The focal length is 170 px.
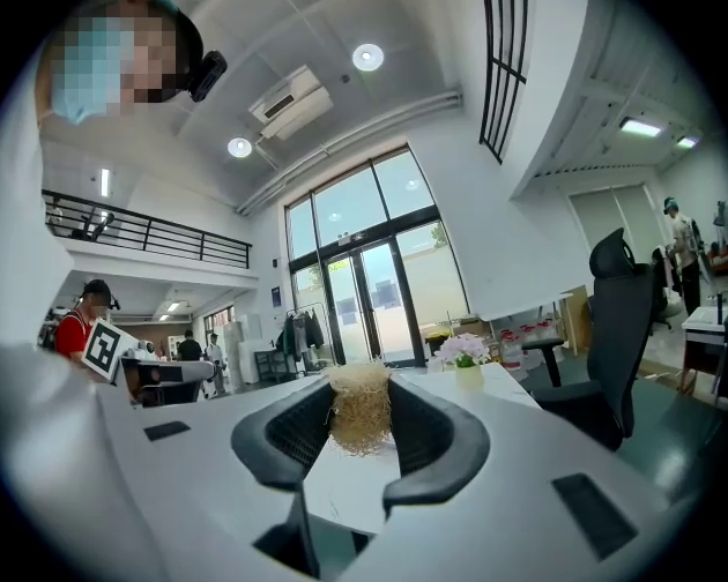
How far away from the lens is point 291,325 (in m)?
3.317

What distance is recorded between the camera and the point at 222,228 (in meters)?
3.567

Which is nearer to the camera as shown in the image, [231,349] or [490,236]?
[490,236]

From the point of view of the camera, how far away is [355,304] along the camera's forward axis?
3.361 metres

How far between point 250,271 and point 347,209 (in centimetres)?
286.5

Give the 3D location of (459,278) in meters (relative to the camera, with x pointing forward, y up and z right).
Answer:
(2.686, 0.199, 1.583)

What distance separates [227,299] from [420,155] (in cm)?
627.7

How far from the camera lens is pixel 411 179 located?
3.104 m

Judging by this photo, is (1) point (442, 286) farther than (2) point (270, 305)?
No

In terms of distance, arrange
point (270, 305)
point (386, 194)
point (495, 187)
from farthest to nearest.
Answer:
point (270, 305), point (386, 194), point (495, 187)

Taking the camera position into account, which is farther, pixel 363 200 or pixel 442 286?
pixel 363 200

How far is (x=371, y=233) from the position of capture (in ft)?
10.867

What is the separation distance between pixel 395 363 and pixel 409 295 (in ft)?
4.105

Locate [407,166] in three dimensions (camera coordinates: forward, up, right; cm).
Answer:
(315.7, 261.8, 92.4)

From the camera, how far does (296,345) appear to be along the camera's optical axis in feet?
10.621

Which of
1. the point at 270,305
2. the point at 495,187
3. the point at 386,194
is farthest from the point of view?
the point at 270,305

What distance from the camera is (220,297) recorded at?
4.599 m

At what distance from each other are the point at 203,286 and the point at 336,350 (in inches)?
133.47

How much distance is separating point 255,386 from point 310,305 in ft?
6.942

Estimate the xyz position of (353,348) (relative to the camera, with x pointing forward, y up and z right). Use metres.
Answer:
(3.309, -1.121, -0.213)

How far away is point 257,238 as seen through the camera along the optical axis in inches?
166.27

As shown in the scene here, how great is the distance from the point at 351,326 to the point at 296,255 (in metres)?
2.195

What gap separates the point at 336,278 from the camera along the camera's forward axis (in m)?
3.567
